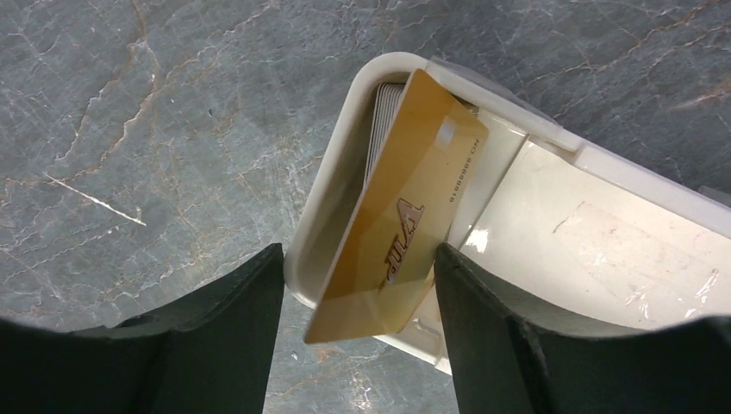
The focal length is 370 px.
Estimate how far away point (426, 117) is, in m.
0.111
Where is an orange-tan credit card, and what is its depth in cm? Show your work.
Position in the image: (404, 210)
Endpoints: (355, 337), (453, 96)
Size in pixels = sqrt((453 - 355)^2 + (337 - 96)^2) = 260 px
Actual size: about 8.5 cm
Distance = focal length * actual size / size in pixels = 370 * 8.5 / 260 = 12.1 cm
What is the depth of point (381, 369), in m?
0.228
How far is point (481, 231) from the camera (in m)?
0.182
